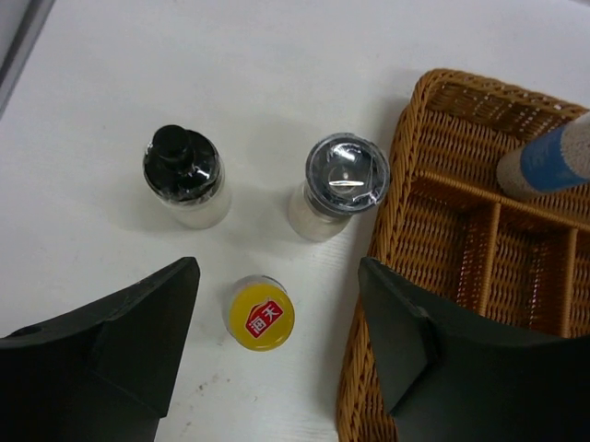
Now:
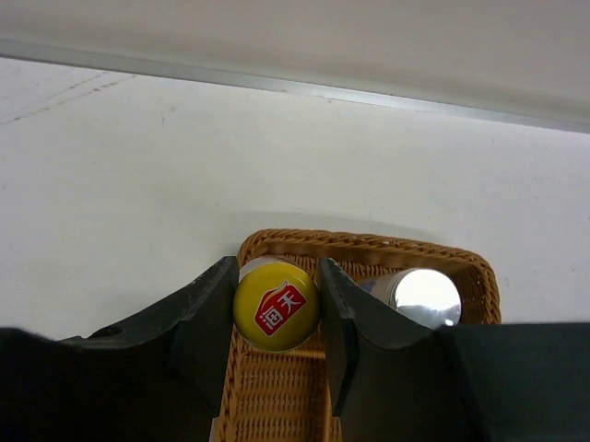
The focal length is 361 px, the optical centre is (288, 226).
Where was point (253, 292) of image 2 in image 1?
moved
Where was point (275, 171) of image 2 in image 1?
[437, 36]
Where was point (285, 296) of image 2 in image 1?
moved
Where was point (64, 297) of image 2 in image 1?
[224, 111]
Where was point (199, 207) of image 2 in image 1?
[360, 54]
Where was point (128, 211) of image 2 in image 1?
[291, 44]
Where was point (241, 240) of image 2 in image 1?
[398, 93]
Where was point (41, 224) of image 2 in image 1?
[207, 39]
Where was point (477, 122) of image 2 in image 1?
out of view
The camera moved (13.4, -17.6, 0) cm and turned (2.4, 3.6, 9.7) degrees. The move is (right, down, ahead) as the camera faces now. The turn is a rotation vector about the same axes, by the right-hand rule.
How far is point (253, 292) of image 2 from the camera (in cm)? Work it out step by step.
Match in image 1: it moved, so can't triangulate
Depth by eye ~ 12.7 cm
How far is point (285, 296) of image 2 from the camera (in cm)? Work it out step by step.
Match in image 1: it moved, so can't triangulate
Depth by eye ~ 12.7 cm
